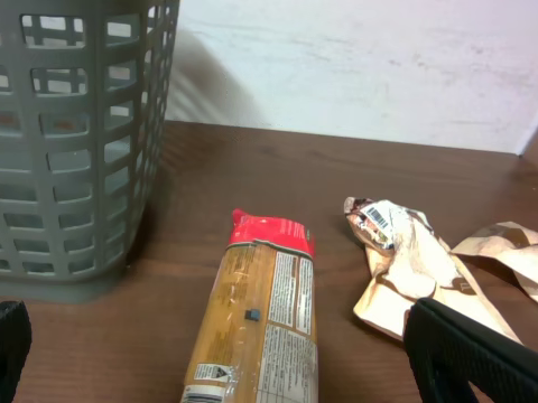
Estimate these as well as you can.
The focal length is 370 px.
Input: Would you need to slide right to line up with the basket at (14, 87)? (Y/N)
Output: N
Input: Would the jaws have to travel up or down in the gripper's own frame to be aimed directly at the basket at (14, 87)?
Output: up
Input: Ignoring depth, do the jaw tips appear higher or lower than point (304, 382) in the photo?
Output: higher
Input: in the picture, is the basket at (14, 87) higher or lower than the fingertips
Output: higher
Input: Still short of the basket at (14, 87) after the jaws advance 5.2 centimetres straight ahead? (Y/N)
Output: Y
